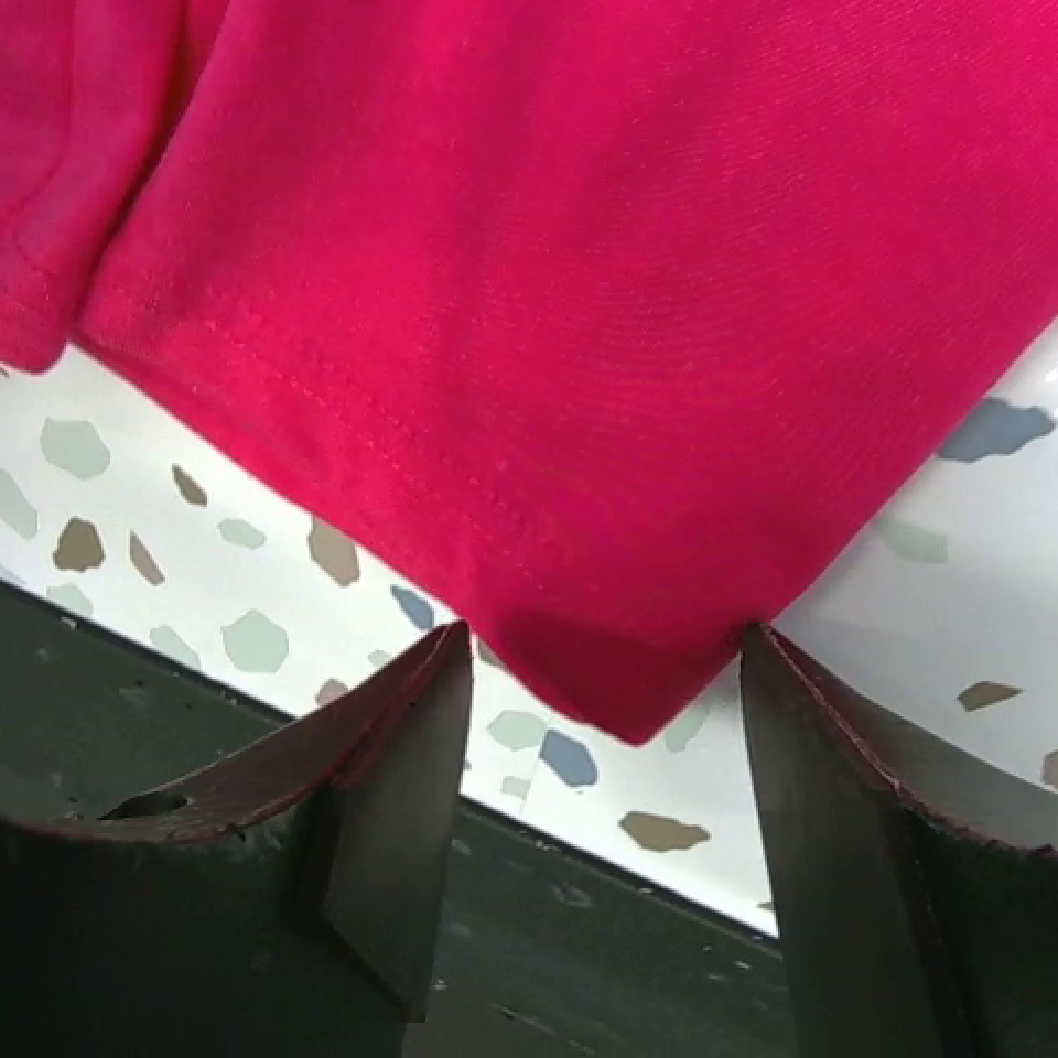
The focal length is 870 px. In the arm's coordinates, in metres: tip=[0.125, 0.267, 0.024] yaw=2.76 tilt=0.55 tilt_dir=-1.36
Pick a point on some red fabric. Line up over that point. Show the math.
Red fabric: pixel (591, 298)
Spot straight below the gripper: (623, 619)
Error right in the image ~ -0.006 m
Error up in the image ~ 0.056 m
Image right, in the arm's axes = (cos(yaw), sin(yaw)) = (cos(2.76), sin(2.76)) = (-0.928, 0.372)
Image up, in the arm's axes = (-sin(yaw), cos(yaw)) = (-0.372, -0.928)
Move = error right * image right + error up * image up = -0.006 * (-0.928, 0.372) + 0.056 * (-0.372, -0.928) = (-0.015, -0.054) m
New position = tip + move = (0.125, 0.267) + (-0.015, -0.054) = (0.110, 0.213) m
Distance to move = sqrt((-0.015)**2 + (-0.054)**2) = 0.056 m
Lined up before moving (within 0.02 m)? 0.056 >= 0.02, so no
